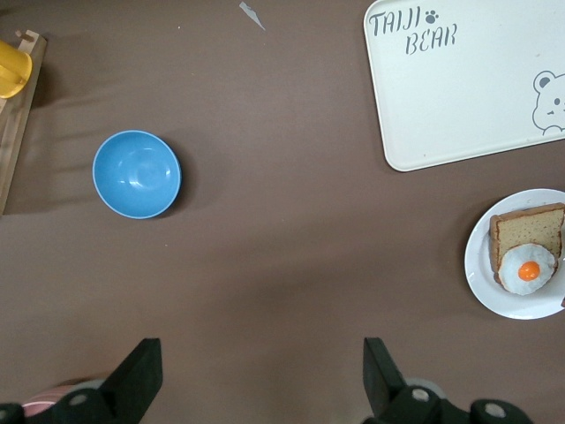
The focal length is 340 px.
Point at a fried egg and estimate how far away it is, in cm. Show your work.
Pixel: (528, 264)
Edge pixels: (505, 288), (544, 249)
Apparent size = √((544 − 505)² + (288 − 249)²) = 55 px
Physical size ≈ 8.8 cm
Distance = focal length × physical size ÷ apparent size = 340 × 8.8 ÷ 55 = 54.4 cm
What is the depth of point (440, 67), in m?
0.536
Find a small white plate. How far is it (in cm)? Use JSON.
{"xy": [542, 304], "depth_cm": 58.5}
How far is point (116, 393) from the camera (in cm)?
11.4
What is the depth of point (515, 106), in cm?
54.4
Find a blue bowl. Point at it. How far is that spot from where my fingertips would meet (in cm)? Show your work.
Where the fingertips would meet: pixel (263, 345), depth ≈ 16.4 cm
Blue bowl: pixel (136, 170), depth ≈ 55.6 cm
Ahead = object depth − fingertip depth = 55.6 − 16.4 = 39.2 cm
Right of the fingertips ≈ -23.3 cm
Down from the fingertips ≈ -13.7 cm
Total distance = √(ahead² + right² + down²) = √(39.2² + (-23.3)² + (-13.7)²) = 47.6 cm
